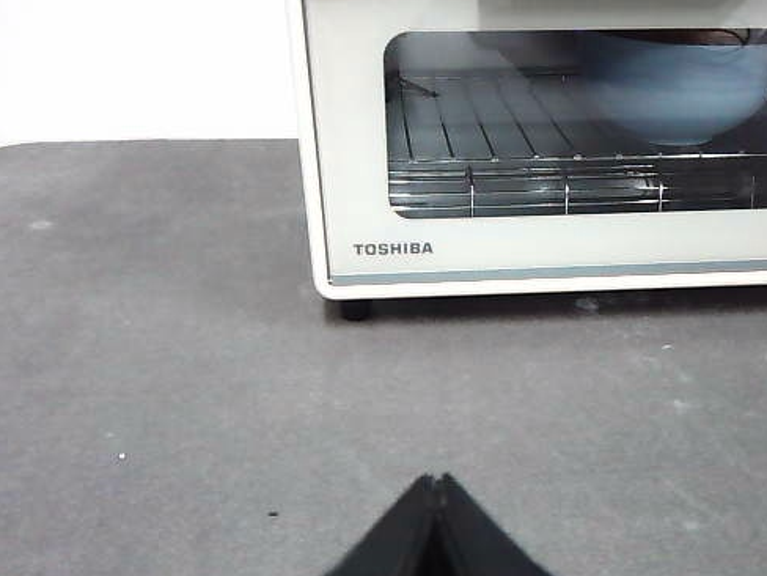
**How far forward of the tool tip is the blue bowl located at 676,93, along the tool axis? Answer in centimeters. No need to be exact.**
Roughly 26 cm.

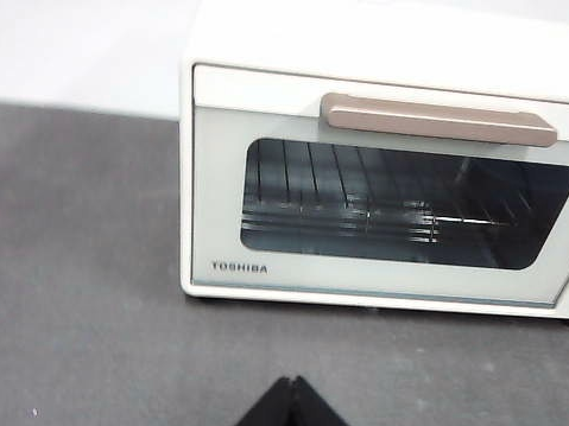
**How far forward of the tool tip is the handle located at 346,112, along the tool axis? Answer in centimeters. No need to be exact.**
Roughly 21 cm.

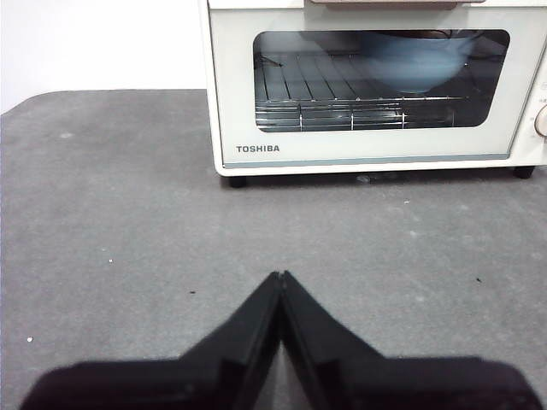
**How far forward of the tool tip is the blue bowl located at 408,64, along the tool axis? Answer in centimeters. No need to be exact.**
Roughly 26 cm.

